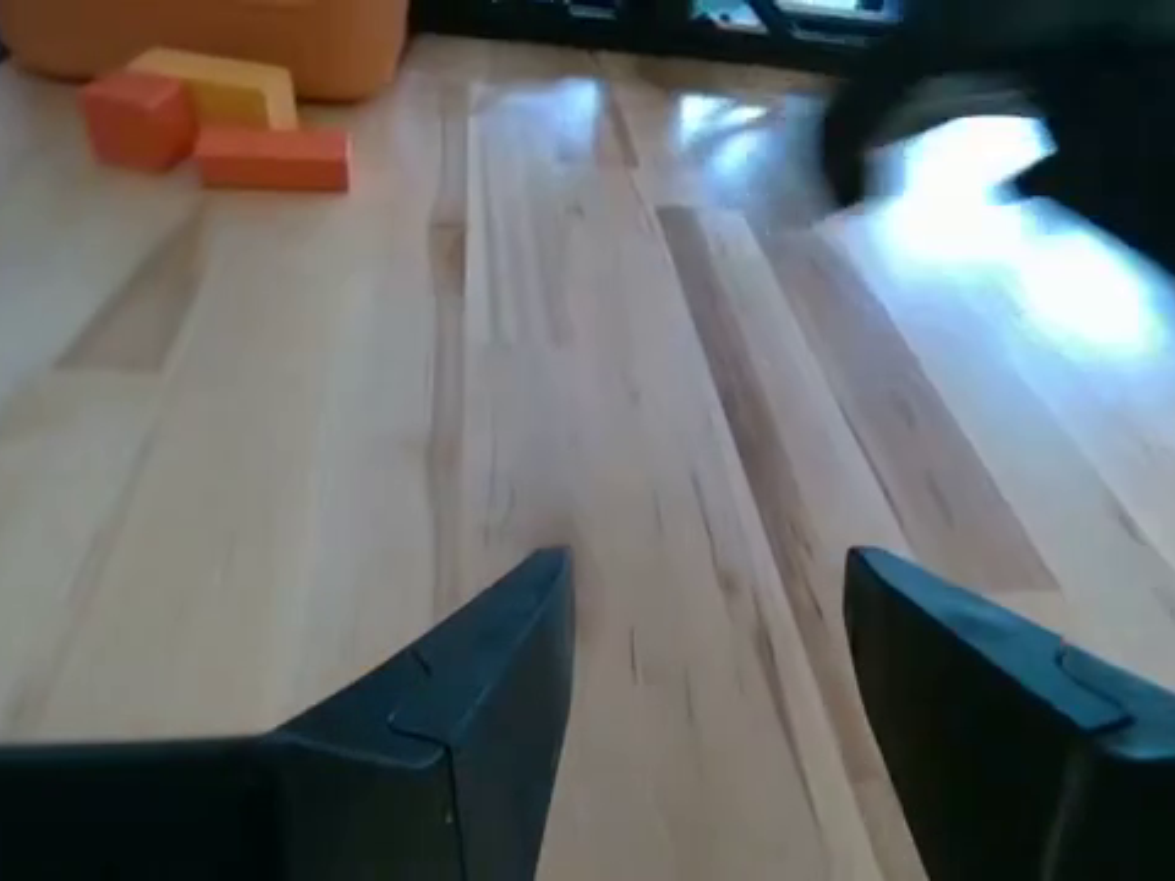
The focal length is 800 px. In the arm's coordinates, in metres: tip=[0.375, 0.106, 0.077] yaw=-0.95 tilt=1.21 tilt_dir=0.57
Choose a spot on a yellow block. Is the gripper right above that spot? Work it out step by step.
Yellow block: pixel (241, 89)
Going straight down, the gripper lands at: (646, 845)
Offset right in the picture ≈ -0.183 m
Offset up in the picture ≈ 0.292 m
Picture right, in the arm's axes = (cos(yaw), sin(yaw)) = (cos(-0.95), sin(-0.95)) = (0.582, -0.813)
Picture up, in the arm's axes = (-sin(yaw), cos(yaw)) = (0.813, 0.582)
Move = offset right * picture right + offset up * picture up = -0.183 * (0.582, -0.813) + 0.292 * (0.813, 0.582) = (0.131, 0.319) m
New position = tip + move = (0.375, 0.106) + (0.131, 0.319) = (0.506, 0.425) m
Distance to move = sqrt(0.131^2 + 0.319^2) = 0.345 m
Lined up (within 0.02 m)? 0.345 >= 0.02, so no
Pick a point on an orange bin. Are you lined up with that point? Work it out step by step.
Orange bin: pixel (331, 37)
Going straight down, the gripper lands at: (646, 845)
Offset right in the picture ≈ -0.159 m
Offset up in the picture ≈ 0.346 m
Picture right, in the arm's axes = (cos(yaw), sin(yaw)) = (cos(-0.95), sin(-0.95)) = (0.582, -0.813)
Picture up, in the arm's axes = (-sin(yaw), cos(yaw)) = (0.813, 0.582)
Move = offset right * picture right + offset up * picture up = -0.159 * (0.582, -0.813) + 0.346 * (0.813, 0.582) = (0.189, 0.331) m
New position = tip + move = (0.375, 0.106) + (0.189, 0.331) = (0.564, 0.437) m
Distance to move = sqrt(0.189^2 + 0.331^2) = 0.381 m
Lined up (within 0.02 m)? 0.381 >= 0.02, so no
